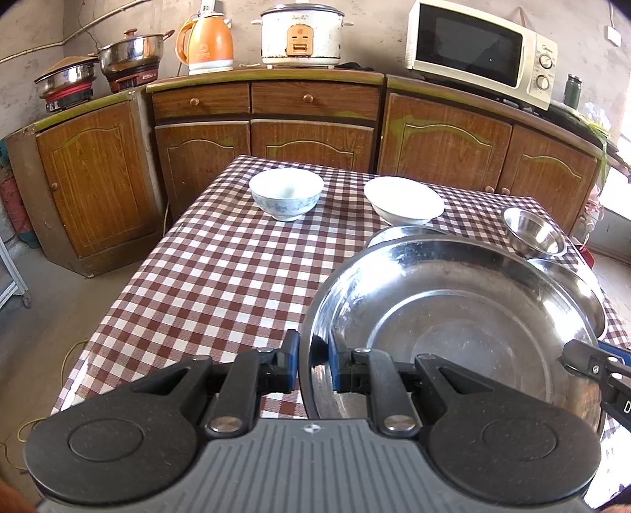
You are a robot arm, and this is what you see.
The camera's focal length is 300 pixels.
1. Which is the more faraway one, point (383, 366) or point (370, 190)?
point (370, 190)
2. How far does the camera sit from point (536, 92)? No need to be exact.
584 mm
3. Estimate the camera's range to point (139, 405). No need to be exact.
61 mm
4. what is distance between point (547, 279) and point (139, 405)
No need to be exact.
258 mm
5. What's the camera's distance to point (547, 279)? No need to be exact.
176 mm
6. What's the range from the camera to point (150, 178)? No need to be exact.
961 mm
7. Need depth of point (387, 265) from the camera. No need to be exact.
205 mm
